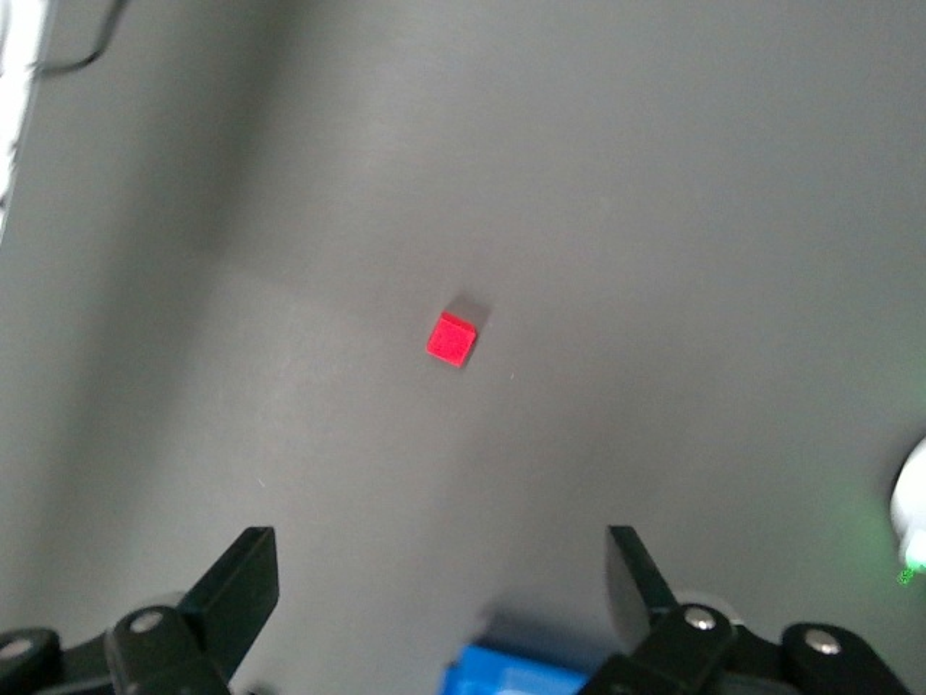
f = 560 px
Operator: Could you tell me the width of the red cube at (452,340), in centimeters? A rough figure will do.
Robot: It's about 4 cm across.
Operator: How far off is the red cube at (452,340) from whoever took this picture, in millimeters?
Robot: Approximately 541 mm.
